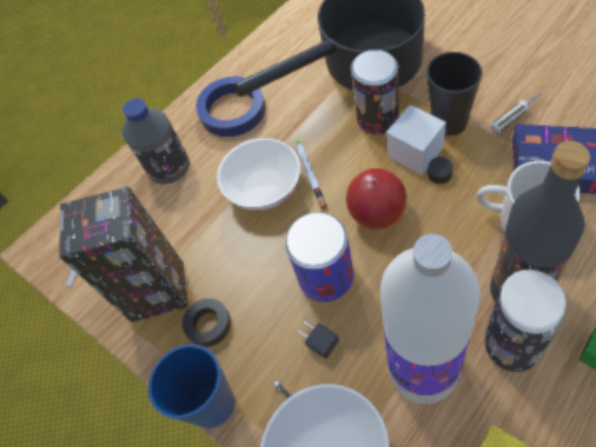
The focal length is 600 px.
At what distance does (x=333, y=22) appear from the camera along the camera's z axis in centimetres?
98.5

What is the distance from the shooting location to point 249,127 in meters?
0.941

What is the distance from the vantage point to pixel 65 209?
2.236 ft

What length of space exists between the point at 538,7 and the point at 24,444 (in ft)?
5.003

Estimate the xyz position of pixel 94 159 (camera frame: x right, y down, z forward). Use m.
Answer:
(-0.641, -0.210, 2.004)

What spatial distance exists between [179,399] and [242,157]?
343mm

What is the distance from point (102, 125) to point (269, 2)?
767mm

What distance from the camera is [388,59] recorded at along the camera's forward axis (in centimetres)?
81.7

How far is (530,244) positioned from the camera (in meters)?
0.582

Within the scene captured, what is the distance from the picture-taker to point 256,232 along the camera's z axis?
856mm

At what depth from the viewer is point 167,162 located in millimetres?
881

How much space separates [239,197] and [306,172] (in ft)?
0.335

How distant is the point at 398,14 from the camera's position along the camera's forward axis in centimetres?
98.4

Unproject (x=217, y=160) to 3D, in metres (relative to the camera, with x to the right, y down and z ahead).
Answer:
(-0.120, -0.096, 0.928)
